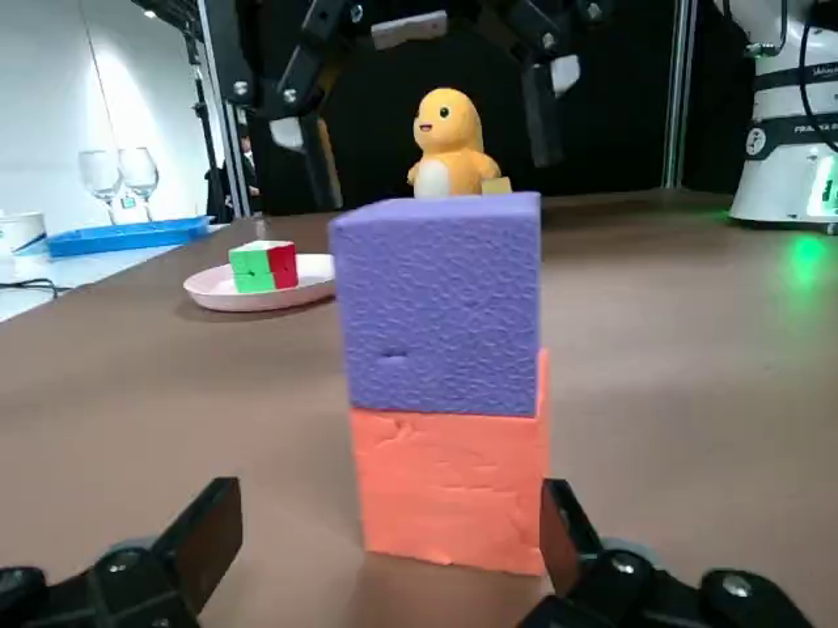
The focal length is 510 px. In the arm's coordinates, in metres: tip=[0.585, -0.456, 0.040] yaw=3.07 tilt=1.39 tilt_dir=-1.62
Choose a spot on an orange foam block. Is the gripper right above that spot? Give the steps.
Orange foam block: at (452, 484)
Spot straight below the gripper: (407, 591)
Gap right in the picture ≈ 0.018 m
Gap up in the picture ≈ 0.011 m
Picture right, in the arm's axes = (cos(yaw), sin(yaw)) = (cos(3.07), sin(3.07)) = (-0.997, 0.072)
Picture up, in the arm's axes = (-sin(yaw), cos(yaw)) = (-0.072, -0.997)
Move = gap right × picture right + gap up × picture up = 0.018 × (-0.997, 0.072) + 0.011 × (-0.072, -0.997) = (-0.019, -0.010) m
New position = tip + move = (0.585, -0.456) + (-0.019, -0.010) = (0.566, -0.466) m
Distance to move = √((-0.019)² + (-0.010)²) = 0.021 m
Lined up (within 0.02 m)? 0.021 ≥ 0.02, so no
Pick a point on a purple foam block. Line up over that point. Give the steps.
Purple foam block: at (440, 302)
Spot straight below the gripper: (407, 591)
Gap right in the picture ≈ 0.018 m
Gap up in the picture ≈ 0.008 m
Picture right, in the arm's axes = (cos(yaw), sin(yaw)) = (cos(3.07), sin(3.07)) = (-0.997, 0.072)
Picture up, in the arm's axes = (-sin(yaw), cos(yaw)) = (-0.072, -0.997)
Move = gap right × picture right + gap up × picture up = 0.018 × (-0.997, 0.072) + 0.008 × (-0.072, -0.997) = (-0.019, -0.007) m
New position = tip + move = (0.585, -0.456) + (-0.019, -0.007) = (0.566, -0.463) m
Distance to move = √((-0.019)² + (-0.007)²) = 0.02025 m
Lined up already (within 0.02 m)? 0.02025 ≥ 0.02, so no
